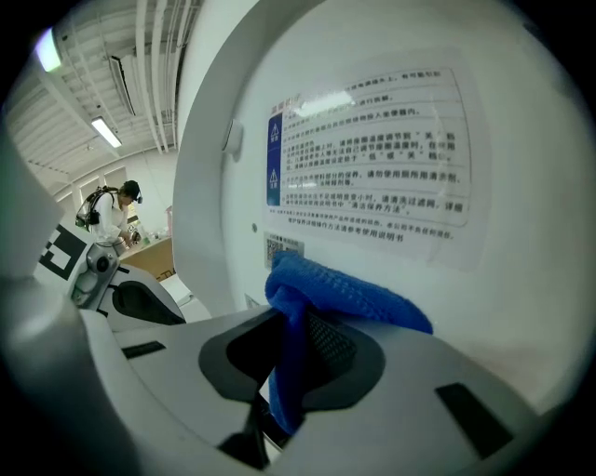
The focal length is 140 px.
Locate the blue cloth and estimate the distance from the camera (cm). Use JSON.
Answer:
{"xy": [326, 297], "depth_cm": 9.1}

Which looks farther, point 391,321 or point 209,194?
point 209,194

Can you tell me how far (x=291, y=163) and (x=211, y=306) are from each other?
268 mm

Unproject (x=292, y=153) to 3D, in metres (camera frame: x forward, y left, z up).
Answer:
(0.095, 0.004, 0.062)

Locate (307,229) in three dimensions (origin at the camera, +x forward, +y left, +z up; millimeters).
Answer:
(98, -7, 6)

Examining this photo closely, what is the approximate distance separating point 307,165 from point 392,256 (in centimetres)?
7.6

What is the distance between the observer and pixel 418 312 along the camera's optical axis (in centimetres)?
6.6

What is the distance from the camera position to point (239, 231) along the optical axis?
6.56 inches

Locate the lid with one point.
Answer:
(521, 307)

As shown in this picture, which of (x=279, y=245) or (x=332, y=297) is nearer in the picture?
(x=332, y=297)

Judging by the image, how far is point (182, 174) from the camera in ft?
0.486

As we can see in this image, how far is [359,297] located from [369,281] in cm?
1.5

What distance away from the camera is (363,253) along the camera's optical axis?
74 mm

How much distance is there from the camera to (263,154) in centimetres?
11.6

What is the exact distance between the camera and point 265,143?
0.112 metres

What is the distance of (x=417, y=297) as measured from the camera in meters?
0.056

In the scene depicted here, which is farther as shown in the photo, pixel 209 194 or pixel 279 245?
pixel 209 194

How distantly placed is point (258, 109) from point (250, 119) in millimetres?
15

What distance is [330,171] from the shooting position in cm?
7.9
